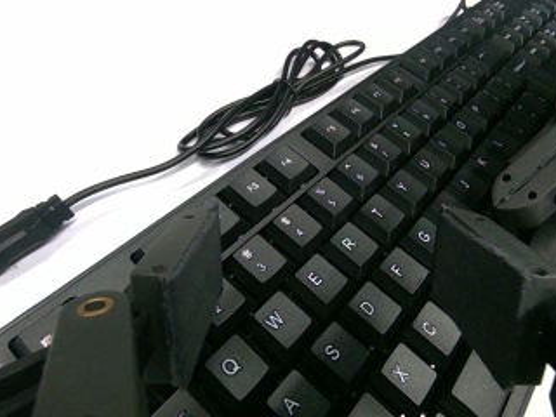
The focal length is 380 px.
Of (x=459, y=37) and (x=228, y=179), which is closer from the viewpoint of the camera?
(x=228, y=179)

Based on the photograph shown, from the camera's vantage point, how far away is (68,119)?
18.1 cm

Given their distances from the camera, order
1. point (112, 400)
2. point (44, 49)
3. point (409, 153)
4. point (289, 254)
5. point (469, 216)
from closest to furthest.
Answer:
1. point (112, 400)
2. point (469, 216)
3. point (289, 254)
4. point (409, 153)
5. point (44, 49)

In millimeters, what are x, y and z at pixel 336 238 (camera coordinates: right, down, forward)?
(21, 11, 134)

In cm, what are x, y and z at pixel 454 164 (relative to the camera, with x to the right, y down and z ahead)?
(8.0, -2.0, 16.6)

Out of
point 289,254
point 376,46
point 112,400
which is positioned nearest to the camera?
point 112,400

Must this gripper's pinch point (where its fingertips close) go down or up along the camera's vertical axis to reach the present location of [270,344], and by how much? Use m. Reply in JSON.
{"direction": "down", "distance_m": 0.033}

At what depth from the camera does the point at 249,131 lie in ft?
0.583

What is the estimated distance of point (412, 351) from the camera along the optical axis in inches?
4.61

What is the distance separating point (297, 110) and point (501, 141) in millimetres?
103

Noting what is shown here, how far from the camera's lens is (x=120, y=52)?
0.705ft

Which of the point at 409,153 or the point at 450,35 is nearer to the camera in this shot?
the point at 409,153

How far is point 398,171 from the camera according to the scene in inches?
6.46

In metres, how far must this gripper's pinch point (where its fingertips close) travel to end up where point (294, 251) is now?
0.021

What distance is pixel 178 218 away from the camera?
9.2 centimetres

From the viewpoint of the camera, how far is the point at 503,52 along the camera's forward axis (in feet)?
0.736

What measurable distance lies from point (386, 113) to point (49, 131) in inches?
6.17

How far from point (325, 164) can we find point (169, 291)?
4.05 inches

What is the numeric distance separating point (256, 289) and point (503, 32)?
0.797ft

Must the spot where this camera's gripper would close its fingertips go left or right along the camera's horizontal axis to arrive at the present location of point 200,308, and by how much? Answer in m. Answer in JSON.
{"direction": "left", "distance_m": 0.032}

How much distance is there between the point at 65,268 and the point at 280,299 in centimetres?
8.0

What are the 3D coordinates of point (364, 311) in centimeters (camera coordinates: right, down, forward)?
(2.8, 3.3, 11.9)

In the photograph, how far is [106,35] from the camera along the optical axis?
0.734ft

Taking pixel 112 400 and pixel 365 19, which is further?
pixel 365 19

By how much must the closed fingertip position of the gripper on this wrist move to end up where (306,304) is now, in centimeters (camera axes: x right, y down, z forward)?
(-0.6, 2.4, 0.9)

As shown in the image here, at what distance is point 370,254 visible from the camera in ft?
0.432

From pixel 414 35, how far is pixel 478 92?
0.085 m
